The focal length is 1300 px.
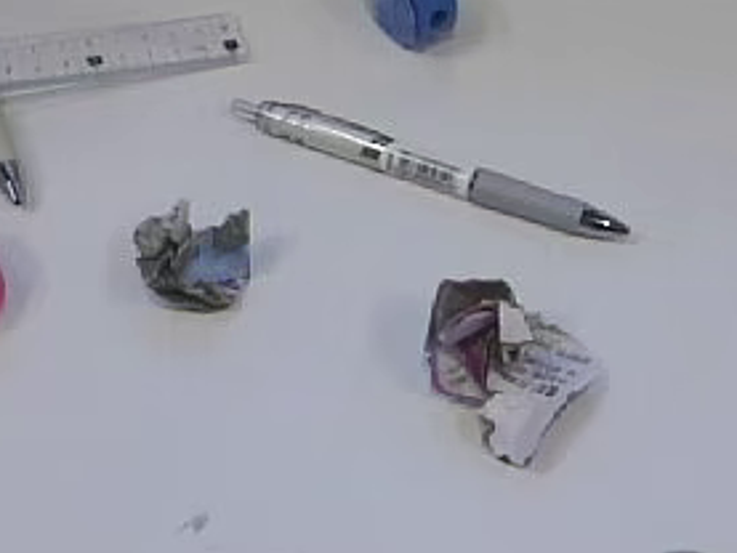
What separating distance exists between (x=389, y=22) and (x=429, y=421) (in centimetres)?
17.9

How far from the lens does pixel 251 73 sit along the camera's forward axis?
19.58 inches

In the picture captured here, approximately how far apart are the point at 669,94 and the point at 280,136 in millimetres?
143

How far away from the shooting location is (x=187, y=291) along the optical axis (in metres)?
0.416

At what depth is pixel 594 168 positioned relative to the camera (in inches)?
17.88

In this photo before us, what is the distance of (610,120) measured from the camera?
469 mm

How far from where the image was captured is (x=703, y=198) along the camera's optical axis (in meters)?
0.442

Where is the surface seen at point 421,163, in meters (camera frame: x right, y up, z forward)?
(0.018, 0.039, 0.449)

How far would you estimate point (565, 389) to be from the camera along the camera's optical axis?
0.385 m

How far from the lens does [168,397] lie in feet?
1.328

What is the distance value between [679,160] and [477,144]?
7.2 cm

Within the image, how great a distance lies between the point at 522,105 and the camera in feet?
1.565

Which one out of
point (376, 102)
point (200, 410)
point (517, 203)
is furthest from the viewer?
point (376, 102)

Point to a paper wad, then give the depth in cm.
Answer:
[506, 360], 38.6 cm

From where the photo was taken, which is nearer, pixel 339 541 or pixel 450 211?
pixel 339 541

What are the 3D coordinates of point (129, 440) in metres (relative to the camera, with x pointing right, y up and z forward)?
(-0.071, -0.049, 0.396)

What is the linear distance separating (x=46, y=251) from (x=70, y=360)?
4.8cm

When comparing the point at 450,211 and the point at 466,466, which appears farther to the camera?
the point at 450,211
